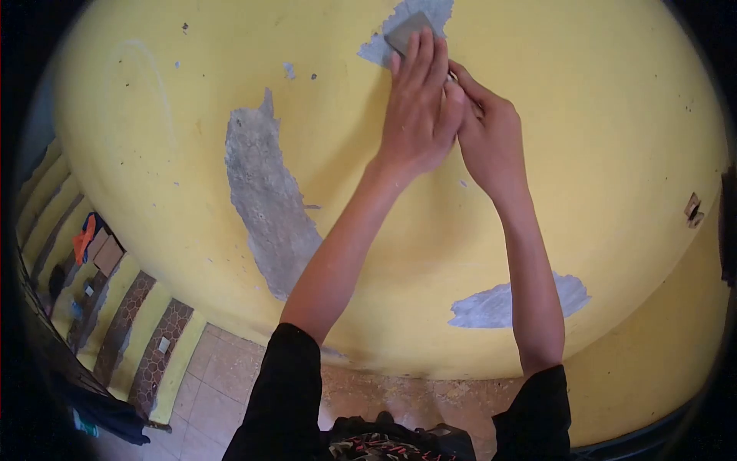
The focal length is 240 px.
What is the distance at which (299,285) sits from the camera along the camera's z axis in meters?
0.279

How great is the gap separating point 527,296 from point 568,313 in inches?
27.48

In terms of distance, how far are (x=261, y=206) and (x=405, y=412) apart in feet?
4.739

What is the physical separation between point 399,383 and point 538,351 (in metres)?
1.366

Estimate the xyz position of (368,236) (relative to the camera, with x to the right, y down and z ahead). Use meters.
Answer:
(-0.009, 0.012, 0.268)

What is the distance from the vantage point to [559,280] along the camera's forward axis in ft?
1.517

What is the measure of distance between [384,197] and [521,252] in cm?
15.5

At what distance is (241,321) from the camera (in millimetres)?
1163

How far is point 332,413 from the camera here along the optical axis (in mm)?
1135

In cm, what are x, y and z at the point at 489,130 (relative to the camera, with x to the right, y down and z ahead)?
(9.8, -8.4, 17.7)

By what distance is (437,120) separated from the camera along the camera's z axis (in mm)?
201

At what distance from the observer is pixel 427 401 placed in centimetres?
119.5

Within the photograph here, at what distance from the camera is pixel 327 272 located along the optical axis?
10.36 inches

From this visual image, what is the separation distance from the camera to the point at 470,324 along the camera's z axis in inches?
27.09

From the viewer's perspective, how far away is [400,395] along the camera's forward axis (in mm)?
1213

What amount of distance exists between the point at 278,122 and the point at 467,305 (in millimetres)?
634

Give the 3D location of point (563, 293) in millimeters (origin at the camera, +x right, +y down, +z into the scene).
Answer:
(539, 195, 505)
